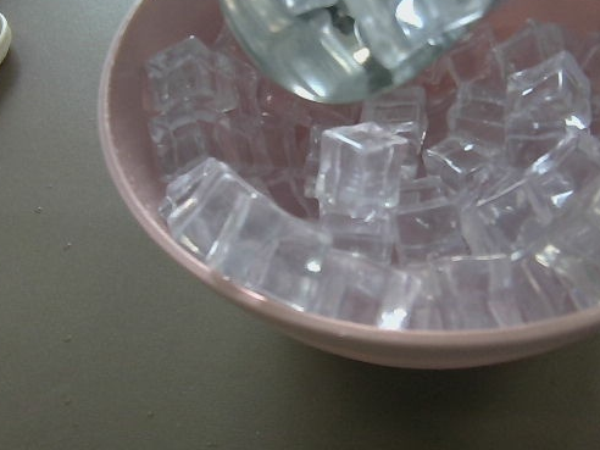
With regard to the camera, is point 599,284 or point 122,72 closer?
point 599,284

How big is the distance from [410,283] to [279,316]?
0.121ft

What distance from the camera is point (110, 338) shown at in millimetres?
239

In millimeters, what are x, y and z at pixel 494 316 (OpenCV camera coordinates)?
(48, 22, 137)

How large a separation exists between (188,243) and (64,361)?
0.411 ft

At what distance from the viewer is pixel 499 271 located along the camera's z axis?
0.142 m

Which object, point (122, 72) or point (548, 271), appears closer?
point (548, 271)

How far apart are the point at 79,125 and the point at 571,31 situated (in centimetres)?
24.5

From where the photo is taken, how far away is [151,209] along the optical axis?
15.2cm

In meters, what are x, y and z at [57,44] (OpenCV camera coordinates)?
(-0.148, -0.111, 0.354)

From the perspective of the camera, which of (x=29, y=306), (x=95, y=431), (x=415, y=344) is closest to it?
(x=415, y=344)

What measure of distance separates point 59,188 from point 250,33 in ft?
0.535

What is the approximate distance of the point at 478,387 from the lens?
203mm

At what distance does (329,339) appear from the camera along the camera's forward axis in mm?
131

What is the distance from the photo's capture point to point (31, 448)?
220 millimetres

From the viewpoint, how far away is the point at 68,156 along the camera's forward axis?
299 millimetres

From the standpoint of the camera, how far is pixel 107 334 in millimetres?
240

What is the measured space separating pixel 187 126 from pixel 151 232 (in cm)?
6.0

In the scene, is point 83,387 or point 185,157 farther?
point 83,387

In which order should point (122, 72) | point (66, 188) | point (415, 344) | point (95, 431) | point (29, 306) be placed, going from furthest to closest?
point (66, 188), point (29, 306), point (95, 431), point (122, 72), point (415, 344)

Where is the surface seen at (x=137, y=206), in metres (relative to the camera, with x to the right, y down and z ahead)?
(-0.040, -0.005, 0.143)

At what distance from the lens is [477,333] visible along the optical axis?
0.118 meters

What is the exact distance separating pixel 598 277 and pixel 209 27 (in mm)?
163
